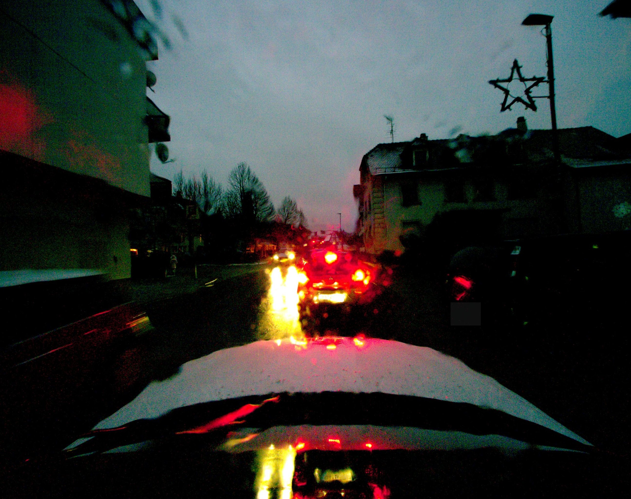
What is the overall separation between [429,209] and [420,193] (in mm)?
1349

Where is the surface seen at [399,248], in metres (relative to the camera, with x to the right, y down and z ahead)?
(5.69, 0.00, 16.93)

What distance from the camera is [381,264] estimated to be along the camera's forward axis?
49.5 ft

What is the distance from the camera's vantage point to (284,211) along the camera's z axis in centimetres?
4669

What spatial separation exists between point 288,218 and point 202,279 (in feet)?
121

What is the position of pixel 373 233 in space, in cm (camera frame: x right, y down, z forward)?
(419, -110, 1848)

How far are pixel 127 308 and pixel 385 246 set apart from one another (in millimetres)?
15934

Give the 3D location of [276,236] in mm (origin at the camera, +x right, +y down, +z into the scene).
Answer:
(-6873, -1739, 37640)

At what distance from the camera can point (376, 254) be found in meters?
17.3

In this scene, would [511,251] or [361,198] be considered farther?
[361,198]

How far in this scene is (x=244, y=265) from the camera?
2166cm

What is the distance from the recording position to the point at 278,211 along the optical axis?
49.6m

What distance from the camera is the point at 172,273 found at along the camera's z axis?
14.8 metres

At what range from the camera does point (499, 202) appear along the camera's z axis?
16439mm

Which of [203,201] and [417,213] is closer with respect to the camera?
[203,201]

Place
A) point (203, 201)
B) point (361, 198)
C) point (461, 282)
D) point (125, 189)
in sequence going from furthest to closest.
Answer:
point (361, 198) > point (203, 201) > point (125, 189) > point (461, 282)

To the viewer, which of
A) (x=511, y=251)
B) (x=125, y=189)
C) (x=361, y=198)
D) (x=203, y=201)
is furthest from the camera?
(x=361, y=198)

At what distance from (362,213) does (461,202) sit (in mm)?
10354

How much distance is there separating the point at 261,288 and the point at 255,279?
317 cm

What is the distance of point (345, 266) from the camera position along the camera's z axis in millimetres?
5368

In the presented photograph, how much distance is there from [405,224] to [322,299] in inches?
537

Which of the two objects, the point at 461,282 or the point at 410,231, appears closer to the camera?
the point at 461,282

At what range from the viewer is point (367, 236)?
2273 cm
